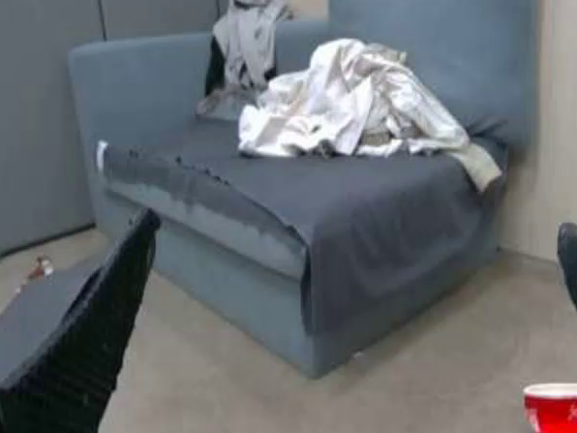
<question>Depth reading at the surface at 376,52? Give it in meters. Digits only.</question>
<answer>1.21</answer>
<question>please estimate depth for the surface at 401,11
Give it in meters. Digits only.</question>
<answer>1.28</answer>
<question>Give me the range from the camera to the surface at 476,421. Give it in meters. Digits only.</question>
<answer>0.78</answer>
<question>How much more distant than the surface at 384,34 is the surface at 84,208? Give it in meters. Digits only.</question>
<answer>0.57</answer>
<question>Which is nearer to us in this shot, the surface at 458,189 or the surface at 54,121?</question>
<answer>surface at 458,189</answer>
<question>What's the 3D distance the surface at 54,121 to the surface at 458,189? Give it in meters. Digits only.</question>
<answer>1.46</answer>
